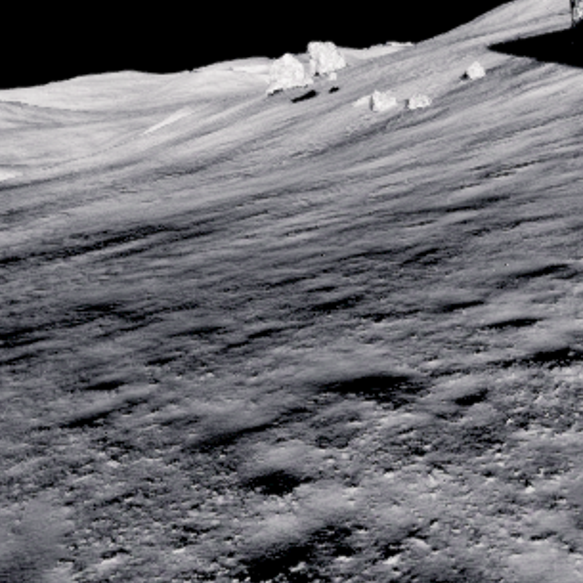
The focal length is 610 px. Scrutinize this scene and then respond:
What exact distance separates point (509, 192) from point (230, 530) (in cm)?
1239

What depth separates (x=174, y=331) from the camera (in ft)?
35.7

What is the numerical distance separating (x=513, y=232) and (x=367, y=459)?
24.9 feet

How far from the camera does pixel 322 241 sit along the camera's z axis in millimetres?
15051

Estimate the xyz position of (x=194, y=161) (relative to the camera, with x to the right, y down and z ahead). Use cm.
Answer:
(-766, -1065, 5028)

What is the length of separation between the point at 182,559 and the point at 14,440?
3842mm

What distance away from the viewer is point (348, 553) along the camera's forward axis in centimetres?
474

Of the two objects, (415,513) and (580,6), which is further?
(580,6)

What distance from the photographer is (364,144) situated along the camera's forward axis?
109 feet

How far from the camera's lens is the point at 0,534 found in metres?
6.02

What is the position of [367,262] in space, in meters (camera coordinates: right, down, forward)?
(1.59, -0.60, 12.26)

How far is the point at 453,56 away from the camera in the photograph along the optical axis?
53820mm

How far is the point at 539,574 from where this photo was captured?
414 cm

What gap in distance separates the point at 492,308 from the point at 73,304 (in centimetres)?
1010

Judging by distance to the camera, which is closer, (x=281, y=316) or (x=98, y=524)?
(x=98, y=524)

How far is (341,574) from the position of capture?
179 inches

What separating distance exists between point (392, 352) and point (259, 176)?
26.8 m

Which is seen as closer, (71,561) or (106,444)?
(71,561)

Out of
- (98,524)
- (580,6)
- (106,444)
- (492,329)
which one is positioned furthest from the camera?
(580,6)

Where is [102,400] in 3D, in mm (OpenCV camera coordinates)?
(-2500, 1448, 8626)

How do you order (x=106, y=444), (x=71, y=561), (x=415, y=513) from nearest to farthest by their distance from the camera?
(x=415, y=513), (x=71, y=561), (x=106, y=444)

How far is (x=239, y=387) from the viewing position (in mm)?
8073

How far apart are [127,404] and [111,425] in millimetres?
545
